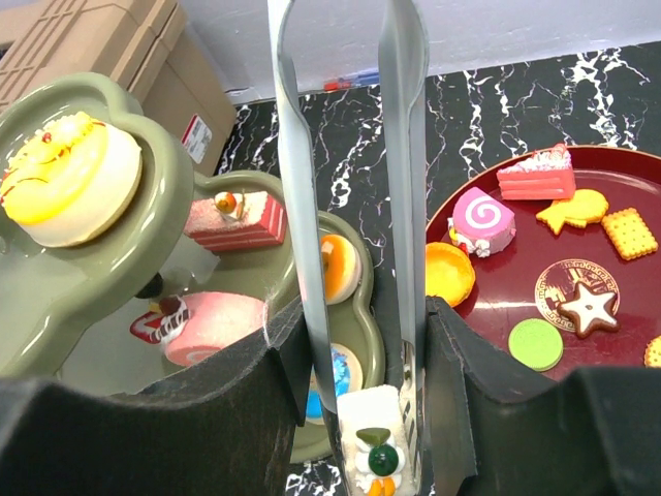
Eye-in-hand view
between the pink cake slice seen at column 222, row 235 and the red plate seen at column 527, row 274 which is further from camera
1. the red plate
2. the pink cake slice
1
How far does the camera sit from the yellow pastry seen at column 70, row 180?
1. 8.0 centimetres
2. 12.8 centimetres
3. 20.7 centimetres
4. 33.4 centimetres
3
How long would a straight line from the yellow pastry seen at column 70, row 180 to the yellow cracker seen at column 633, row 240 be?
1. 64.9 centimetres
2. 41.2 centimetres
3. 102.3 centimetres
2
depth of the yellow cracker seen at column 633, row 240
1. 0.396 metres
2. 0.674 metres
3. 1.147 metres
1
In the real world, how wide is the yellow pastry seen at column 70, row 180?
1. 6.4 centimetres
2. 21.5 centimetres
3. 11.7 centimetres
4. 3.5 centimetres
1
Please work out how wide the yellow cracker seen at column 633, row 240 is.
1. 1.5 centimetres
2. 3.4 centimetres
2
